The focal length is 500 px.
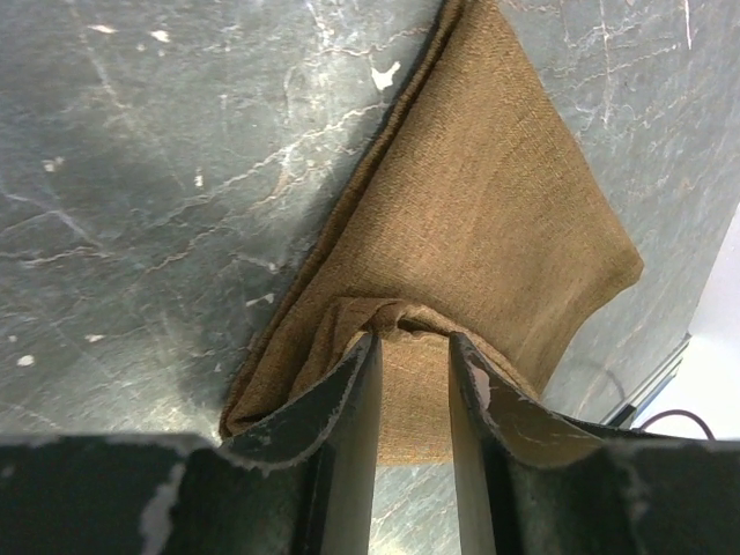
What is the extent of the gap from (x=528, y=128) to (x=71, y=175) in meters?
0.158

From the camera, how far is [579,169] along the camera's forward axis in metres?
0.232

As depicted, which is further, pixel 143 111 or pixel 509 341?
pixel 509 341

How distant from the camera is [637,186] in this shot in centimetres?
32.5

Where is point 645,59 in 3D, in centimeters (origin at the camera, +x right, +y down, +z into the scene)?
(15.2, -12.0, 26.0)

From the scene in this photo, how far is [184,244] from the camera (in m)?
0.132

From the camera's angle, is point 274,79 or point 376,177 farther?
point 376,177

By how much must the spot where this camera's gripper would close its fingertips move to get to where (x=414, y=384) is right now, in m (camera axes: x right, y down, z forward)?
(0.005, 0.024, 0.053)

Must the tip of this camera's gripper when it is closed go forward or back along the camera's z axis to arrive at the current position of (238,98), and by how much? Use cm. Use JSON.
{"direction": "back", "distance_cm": 2.3}

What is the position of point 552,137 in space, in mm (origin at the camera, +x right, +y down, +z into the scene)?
(78, -60, 208)

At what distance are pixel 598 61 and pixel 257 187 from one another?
0.601 feet

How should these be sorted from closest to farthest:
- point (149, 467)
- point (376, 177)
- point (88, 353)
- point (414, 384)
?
point (149, 467) → point (88, 353) → point (376, 177) → point (414, 384)

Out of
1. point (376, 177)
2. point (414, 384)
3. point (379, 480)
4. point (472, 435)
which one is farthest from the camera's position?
point (379, 480)

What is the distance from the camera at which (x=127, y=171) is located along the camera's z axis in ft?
0.383

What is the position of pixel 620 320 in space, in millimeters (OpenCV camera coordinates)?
(221, 38, 419)

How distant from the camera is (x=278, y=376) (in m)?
0.167

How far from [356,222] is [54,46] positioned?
8.8cm

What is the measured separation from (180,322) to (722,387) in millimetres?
808

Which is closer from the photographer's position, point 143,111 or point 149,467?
point 149,467

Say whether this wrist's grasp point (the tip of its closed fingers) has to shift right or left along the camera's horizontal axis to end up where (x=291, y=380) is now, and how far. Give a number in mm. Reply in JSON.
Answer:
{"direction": "left", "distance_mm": 39}

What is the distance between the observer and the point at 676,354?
676 mm

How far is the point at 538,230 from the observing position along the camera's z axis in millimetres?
237

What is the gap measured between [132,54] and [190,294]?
59 millimetres

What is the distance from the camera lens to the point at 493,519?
5.8cm

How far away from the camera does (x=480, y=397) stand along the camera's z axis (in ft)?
0.301

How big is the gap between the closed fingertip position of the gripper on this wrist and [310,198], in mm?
53

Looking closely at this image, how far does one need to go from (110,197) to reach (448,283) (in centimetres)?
12.7
